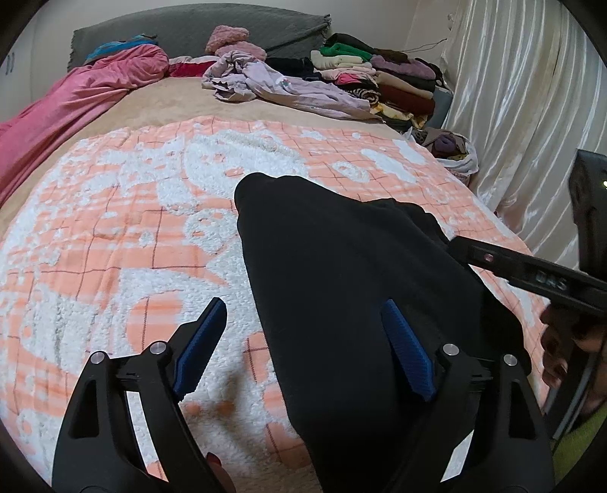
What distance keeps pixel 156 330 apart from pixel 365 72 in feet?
5.617

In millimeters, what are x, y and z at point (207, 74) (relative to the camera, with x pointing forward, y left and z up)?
(724, 396, 688)

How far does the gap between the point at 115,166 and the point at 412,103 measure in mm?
1793

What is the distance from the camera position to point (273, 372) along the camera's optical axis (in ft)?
0.462

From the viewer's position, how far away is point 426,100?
134.2cm

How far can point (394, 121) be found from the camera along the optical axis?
1.401 meters

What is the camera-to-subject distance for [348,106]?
652 mm

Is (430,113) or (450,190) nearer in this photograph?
(450,190)

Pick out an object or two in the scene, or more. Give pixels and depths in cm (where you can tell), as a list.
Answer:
- lilac garment (273, 87): 64.0 cm
- shiny curtain (531, 113)
- black garment (341, 273): 14.5 cm
- pink duvet (76, 102)

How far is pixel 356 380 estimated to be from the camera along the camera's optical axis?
9.9 cm

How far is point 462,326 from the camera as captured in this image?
0.126 metres

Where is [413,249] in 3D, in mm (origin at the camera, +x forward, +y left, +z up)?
(164, -84, -6)

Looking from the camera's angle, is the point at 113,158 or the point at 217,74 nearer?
the point at 113,158

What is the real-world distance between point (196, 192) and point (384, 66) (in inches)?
66.82

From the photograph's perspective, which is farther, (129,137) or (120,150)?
(129,137)

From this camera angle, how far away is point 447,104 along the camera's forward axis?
1328mm

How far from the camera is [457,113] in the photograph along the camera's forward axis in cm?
130.6

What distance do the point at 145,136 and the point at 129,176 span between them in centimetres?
16.3
